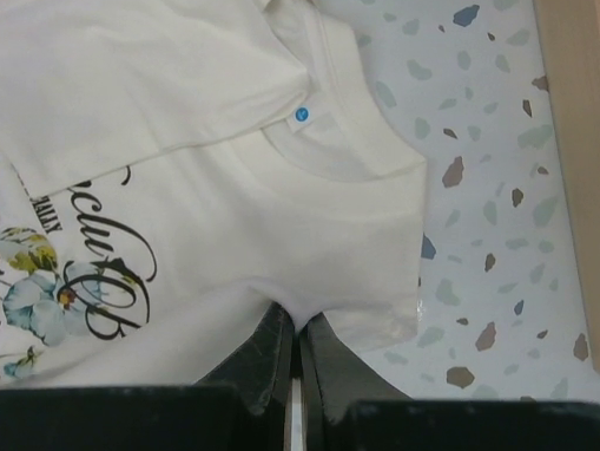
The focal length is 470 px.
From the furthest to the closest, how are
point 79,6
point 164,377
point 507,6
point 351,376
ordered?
point 507,6 > point 79,6 > point 164,377 > point 351,376

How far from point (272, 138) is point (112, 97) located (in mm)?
104

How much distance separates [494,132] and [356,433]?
32.4 centimetres

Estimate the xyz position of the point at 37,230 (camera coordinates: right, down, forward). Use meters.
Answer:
(-0.167, 0.003, 0.293)

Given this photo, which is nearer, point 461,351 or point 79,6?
point 79,6

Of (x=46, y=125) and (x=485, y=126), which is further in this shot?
(x=485, y=126)

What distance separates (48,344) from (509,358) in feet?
1.046

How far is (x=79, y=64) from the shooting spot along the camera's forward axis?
293mm

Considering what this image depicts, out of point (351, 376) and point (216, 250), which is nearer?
point (351, 376)

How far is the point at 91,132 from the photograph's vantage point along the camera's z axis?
295 millimetres

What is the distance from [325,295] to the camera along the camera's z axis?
12.40 inches

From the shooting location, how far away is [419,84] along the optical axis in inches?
12.33

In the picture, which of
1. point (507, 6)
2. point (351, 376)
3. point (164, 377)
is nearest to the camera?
point (351, 376)

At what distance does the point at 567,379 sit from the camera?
1.097 feet

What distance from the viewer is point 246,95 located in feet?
0.994

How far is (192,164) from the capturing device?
302 millimetres

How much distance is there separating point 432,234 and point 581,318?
5.18 inches

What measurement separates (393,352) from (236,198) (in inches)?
5.97

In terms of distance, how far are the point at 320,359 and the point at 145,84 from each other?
257 millimetres

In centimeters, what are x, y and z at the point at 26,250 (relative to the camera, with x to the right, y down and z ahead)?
(-17.5, 1.6, 29.4)

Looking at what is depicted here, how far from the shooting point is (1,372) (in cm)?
29.3

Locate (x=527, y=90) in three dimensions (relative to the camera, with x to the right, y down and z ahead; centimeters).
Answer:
(15.5, -9.2, 32.0)

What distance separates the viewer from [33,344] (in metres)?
0.296
